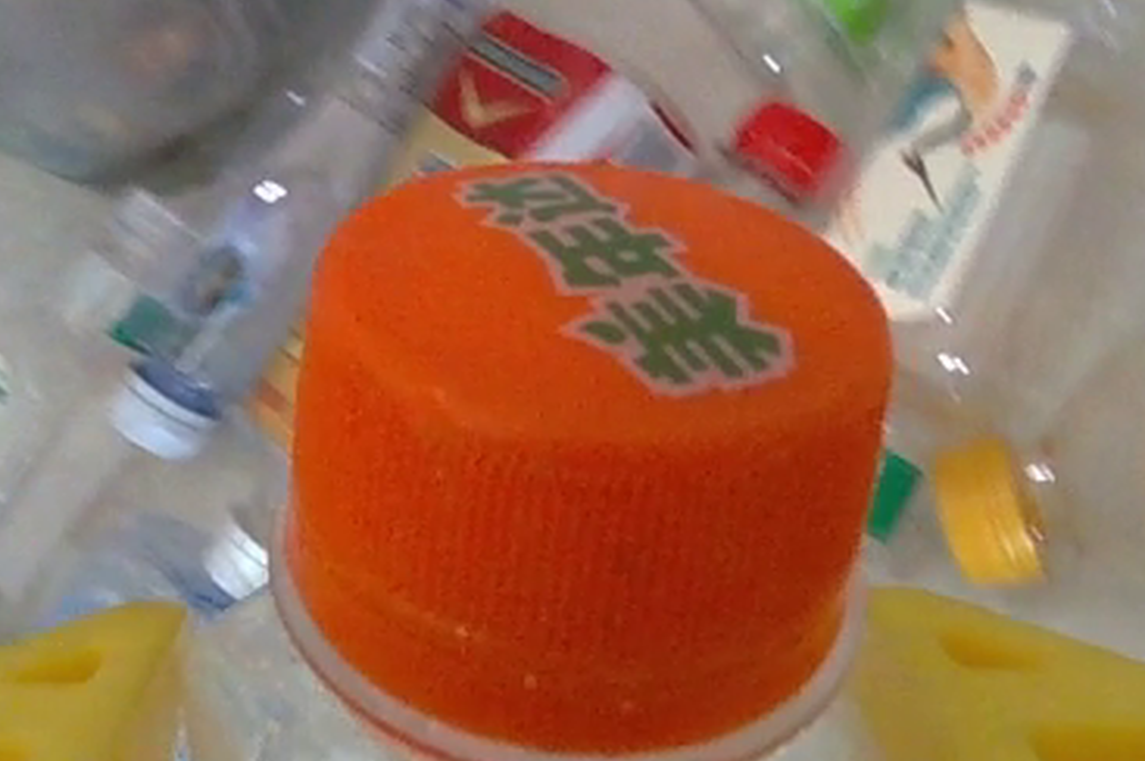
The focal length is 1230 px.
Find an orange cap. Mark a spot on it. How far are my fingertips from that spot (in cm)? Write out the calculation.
Where the fingertips would meet: pixel (516, 663), depth: about 9.3 cm
Orange cap: pixel (591, 400), depth: about 5.3 cm
Forward = object depth - fingertip depth = 5.3 - 9.3 = -4.0 cm
Right of the fingertips: about 0.3 cm
Down from the fingertips: about -2.6 cm
Straight-line distance = sqrt(forward^2 + right^2 + down^2) = sqrt((-4.0)^2 + 0.3^2 + (-2.6)^2) = 4.8 cm
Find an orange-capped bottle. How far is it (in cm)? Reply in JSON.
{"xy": [528, 703], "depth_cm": 5.8}
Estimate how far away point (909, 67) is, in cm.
28.9
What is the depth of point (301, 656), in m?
0.068
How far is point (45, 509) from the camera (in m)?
0.432
